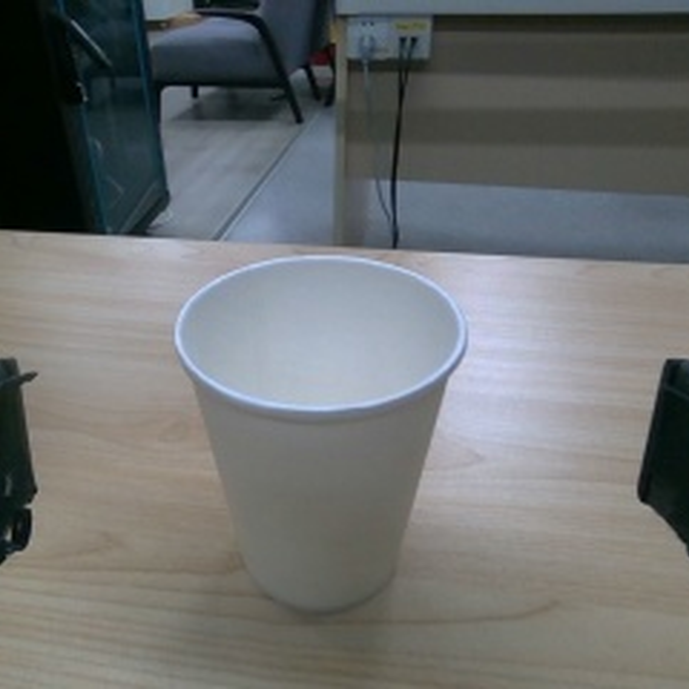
Operator: For a 10 centimetres opening, is the cup near [322, 423] narrow enough?
Robot: yep
Operator: How far does the cup near [322, 423] lie from the point of view of this shot? (in centimetres) Digits only.
Robot: 13.7
Operator: Can u tell how long the cup near [322, 423] is
(in centimetres) Digits only.
Robot: 10.2
